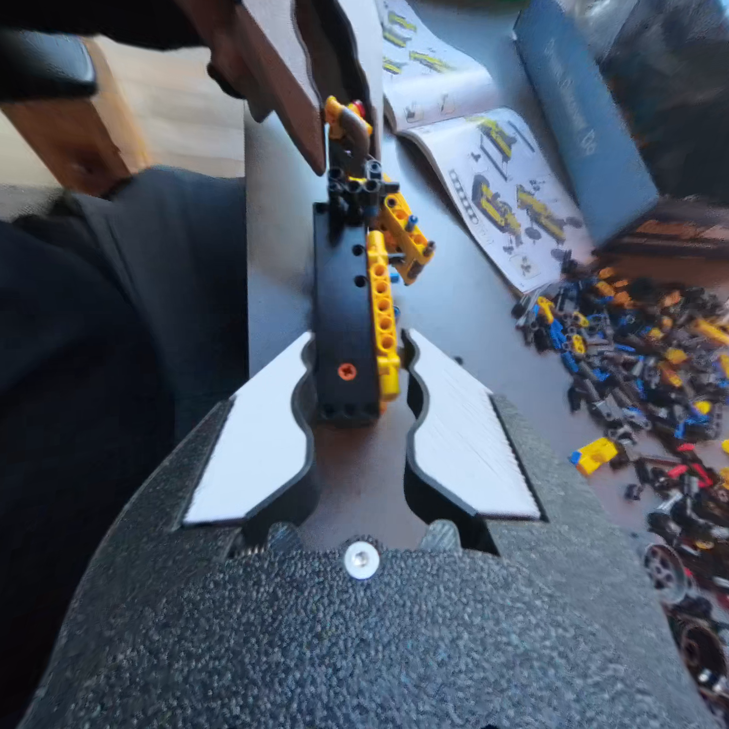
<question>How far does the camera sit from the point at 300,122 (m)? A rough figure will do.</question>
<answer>0.14 m from the camera.</answer>
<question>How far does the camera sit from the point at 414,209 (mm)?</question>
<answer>Approximately 245 mm.</answer>
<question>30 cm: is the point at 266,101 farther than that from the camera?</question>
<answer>no</answer>
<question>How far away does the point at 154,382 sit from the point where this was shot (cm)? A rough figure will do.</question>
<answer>22 cm, roughly.</answer>
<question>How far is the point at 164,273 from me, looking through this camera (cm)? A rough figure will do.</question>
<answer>Depth: 27 cm.</answer>
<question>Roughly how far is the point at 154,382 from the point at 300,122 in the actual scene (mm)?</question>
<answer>Approximately 195 mm.</answer>
